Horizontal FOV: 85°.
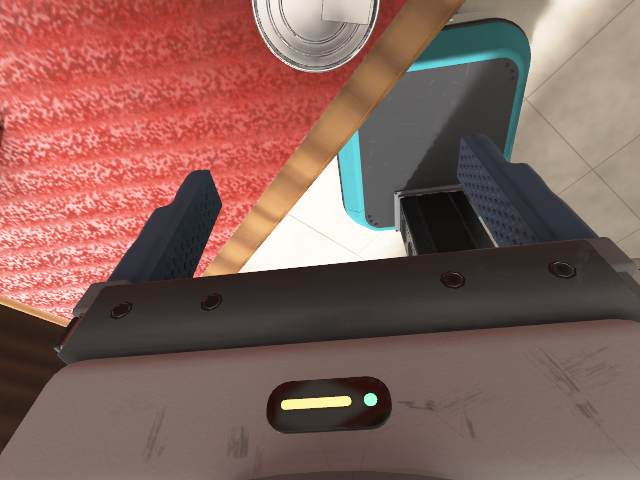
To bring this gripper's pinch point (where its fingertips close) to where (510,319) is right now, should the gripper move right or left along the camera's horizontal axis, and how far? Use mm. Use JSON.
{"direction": "right", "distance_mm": 27}

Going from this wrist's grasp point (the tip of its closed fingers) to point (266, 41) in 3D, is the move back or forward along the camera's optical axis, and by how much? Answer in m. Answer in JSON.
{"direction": "forward", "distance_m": 0.022}

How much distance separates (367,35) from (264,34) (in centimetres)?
5.3

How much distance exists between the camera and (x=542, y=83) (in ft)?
3.277

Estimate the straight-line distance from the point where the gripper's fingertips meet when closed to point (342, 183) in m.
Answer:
0.829

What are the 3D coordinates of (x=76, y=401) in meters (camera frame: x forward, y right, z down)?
(0.061, -0.042, 0.028)

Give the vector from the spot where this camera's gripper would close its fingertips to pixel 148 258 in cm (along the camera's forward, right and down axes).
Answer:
(-4.9, -6.1, 3.7)

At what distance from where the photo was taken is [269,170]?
13.87 inches

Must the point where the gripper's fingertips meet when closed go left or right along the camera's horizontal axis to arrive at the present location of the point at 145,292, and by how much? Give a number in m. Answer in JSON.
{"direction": "left", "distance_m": 0.046}

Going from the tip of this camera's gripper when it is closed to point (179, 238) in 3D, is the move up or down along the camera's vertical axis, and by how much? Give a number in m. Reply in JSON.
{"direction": "down", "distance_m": 0.030}

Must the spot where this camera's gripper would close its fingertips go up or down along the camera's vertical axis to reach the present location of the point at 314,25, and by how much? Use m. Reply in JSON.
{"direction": "up", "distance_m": 0.080}

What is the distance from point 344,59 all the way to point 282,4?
0.041m

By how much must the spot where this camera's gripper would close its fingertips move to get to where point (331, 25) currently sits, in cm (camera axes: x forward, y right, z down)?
(2.1, 0.0, -8.0)

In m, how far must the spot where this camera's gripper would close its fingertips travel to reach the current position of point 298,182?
0.210

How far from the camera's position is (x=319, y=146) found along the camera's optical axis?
1.122 ft

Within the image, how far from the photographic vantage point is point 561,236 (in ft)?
0.303

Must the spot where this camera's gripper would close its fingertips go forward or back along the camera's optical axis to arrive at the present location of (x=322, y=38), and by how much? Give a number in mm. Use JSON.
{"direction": "forward", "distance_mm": 25}

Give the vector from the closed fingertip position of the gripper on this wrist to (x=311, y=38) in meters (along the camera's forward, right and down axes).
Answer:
(0.025, -0.011, -0.076)

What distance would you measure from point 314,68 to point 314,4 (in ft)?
0.096

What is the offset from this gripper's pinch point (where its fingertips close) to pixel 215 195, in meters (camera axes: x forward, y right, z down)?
(0.001, -0.054, 0.010)
